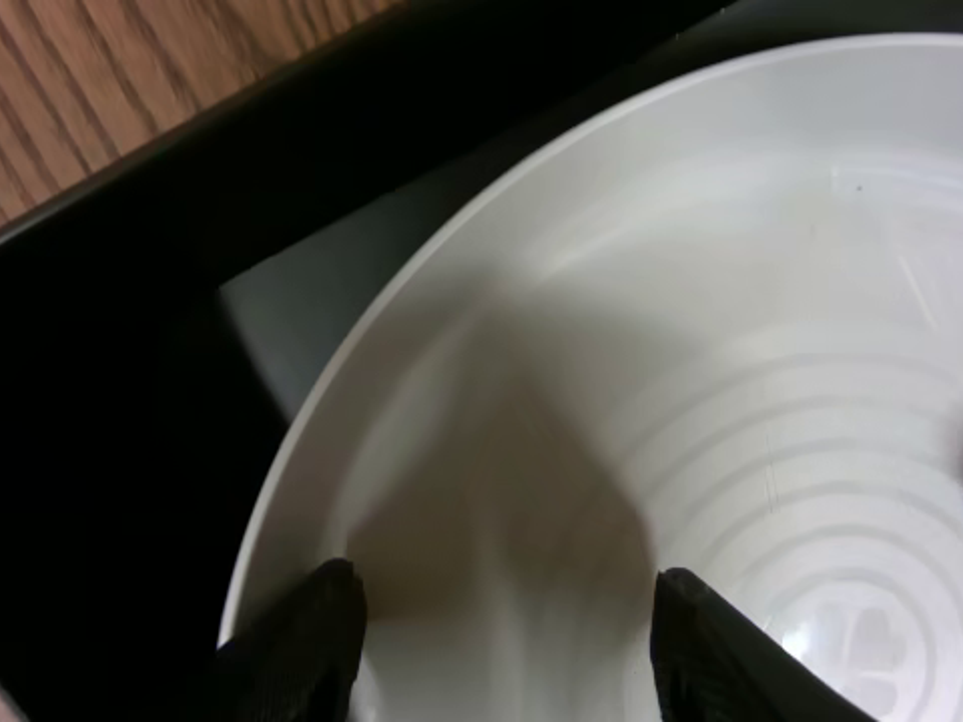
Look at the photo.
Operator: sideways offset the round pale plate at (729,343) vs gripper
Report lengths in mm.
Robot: right 36 mm
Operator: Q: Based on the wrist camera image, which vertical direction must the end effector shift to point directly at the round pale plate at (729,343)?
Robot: up
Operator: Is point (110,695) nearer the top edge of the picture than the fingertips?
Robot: no
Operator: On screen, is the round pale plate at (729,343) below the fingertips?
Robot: no
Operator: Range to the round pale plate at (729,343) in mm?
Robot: around 103 mm
